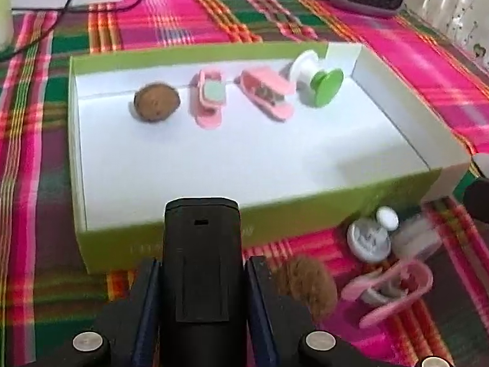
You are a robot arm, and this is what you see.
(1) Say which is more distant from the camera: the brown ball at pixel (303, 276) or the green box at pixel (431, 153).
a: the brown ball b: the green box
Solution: b
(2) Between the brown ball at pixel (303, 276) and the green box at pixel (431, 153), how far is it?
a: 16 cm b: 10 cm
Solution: a
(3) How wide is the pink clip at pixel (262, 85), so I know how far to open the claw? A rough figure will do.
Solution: 3 cm
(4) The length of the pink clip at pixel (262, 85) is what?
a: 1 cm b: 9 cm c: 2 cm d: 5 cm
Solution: d
